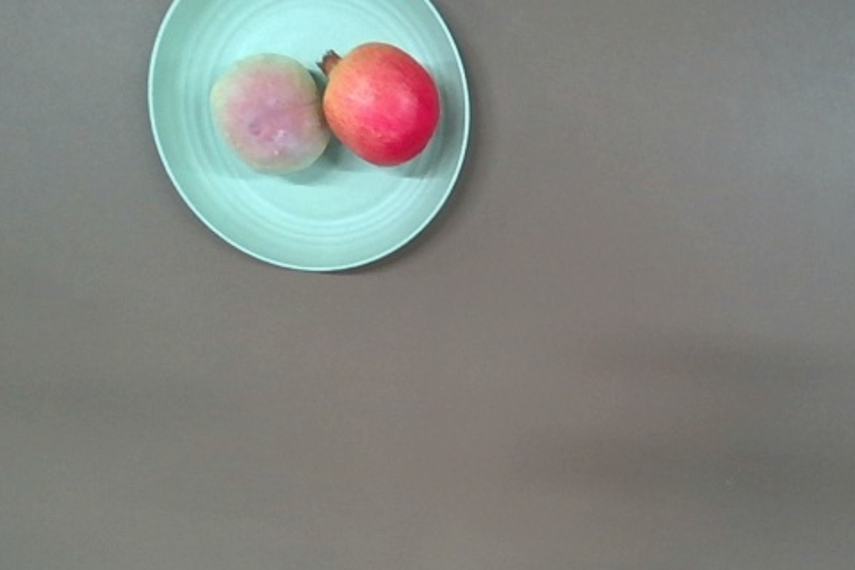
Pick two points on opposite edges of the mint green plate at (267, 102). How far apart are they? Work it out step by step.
Physical size ≈ 22.8 cm
Edges: (148, 102), (467, 102)
Apparent size = 467 - 148 = 319 px
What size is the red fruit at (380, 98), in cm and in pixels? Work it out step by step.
Physical size ≈ 7.7 cm
Edges: (376, 42), (386, 165)
Apparent size = √((386 - 376)² + (165 - 42)²) = 123 px
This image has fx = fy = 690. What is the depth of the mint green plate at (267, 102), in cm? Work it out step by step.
Distance = focal length × physical size / apparent size = 690 × 22.8 / 319 = 49.3 cm
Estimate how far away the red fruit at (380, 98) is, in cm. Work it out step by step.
Distance = focal length × physical size / apparent size = 690 × 7.7 / 123 = 43.2 cm
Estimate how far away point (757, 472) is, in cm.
59.5
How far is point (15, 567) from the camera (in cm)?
61.6
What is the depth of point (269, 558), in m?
0.615
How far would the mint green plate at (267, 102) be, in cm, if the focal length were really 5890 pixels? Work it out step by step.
Distance = focal length × physical size / apparent size = 5890 × 22.8 / 319 = 421.0 cm
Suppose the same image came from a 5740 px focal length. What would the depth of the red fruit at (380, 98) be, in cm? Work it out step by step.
Distance = focal length × physical size / apparent size = 5740 × 7.7 / 123 = 359.3 cm
